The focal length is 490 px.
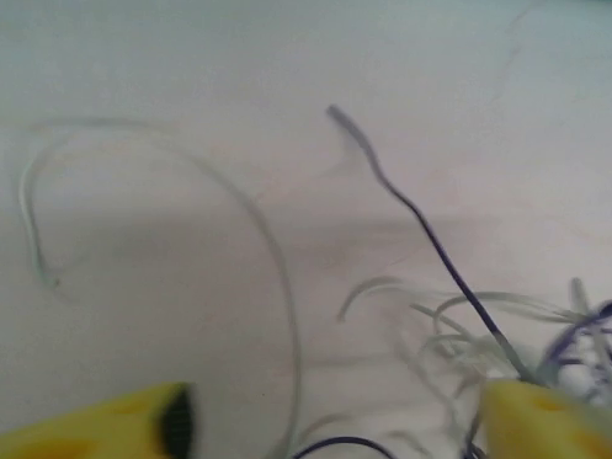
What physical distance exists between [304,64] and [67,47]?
80mm

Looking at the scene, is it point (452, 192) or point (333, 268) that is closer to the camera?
point (333, 268)

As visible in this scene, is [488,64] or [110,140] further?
[488,64]

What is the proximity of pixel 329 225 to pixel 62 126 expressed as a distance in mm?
89

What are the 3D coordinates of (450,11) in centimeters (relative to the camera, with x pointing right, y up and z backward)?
(6.4, 9.7, -21.0)

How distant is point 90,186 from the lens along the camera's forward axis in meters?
0.148

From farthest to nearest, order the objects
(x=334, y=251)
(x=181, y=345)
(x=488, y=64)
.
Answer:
(x=488, y=64), (x=334, y=251), (x=181, y=345)

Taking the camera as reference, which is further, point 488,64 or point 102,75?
point 488,64

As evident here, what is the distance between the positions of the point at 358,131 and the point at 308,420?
0.101m

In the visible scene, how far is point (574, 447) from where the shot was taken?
0.065 meters

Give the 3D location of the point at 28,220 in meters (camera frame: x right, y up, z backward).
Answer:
(-0.079, 0.002, -0.141)

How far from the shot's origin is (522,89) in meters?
0.208

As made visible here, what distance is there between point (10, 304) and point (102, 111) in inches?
2.52

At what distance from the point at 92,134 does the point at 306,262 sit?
0.078 meters

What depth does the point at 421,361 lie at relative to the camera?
0.520 ft

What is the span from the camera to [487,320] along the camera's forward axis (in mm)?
169

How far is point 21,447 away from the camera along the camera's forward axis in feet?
0.231

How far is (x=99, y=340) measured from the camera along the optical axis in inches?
5.38

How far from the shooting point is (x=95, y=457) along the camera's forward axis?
68 mm

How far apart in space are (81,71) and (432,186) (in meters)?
0.127

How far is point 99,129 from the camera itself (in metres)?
0.154

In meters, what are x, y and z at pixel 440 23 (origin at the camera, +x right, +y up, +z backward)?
(0.058, 0.089, -0.206)

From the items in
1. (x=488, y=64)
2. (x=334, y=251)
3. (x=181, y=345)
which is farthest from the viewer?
(x=488, y=64)
